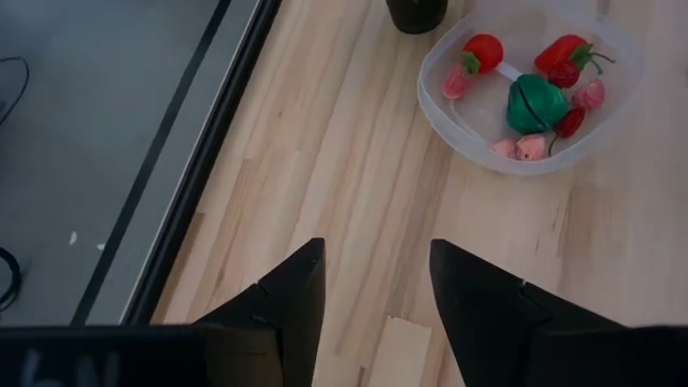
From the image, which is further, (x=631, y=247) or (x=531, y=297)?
(x=631, y=247)

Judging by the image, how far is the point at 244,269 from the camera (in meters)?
0.377

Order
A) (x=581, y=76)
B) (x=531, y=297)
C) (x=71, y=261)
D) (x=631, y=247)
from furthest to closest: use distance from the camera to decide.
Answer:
(x=71, y=261)
(x=581, y=76)
(x=631, y=247)
(x=531, y=297)

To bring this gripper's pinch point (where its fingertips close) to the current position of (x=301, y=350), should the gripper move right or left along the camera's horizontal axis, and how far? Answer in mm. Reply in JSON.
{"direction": "left", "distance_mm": 20}

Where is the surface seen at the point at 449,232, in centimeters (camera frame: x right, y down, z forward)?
(10.0, 3.5, 33.6)

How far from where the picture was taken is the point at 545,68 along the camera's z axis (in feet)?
1.099

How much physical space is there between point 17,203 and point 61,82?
70.4 cm

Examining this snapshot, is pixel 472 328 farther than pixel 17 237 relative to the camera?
No

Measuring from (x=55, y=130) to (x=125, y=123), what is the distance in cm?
44.7

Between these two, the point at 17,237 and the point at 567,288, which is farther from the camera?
the point at 17,237

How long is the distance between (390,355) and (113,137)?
1857 millimetres

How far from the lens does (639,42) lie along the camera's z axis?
1.139ft

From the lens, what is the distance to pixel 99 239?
1510mm

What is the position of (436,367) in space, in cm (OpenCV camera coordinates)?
(7.9, 14.9, 30.3)

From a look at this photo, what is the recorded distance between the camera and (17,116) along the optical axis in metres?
1.901

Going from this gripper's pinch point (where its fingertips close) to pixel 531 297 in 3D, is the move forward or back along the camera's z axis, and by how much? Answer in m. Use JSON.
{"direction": "back", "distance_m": 0.042}

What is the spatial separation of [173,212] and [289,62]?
23.6 cm

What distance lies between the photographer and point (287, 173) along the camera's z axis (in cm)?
40.1

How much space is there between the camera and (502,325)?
2.64 inches

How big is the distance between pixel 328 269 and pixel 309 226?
0.051m

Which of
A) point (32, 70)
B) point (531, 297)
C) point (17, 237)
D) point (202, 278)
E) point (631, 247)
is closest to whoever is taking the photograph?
point (531, 297)

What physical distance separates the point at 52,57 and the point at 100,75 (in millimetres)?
446

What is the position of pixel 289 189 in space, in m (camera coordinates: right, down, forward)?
(-0.064, -0.008, 0.394)

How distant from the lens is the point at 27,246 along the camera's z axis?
1595 millimetres

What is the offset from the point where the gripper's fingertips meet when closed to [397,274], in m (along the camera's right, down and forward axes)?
(0.039, 0.056, 0.226)

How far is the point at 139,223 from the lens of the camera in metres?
1.485

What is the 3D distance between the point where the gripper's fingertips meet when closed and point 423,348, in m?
0.240
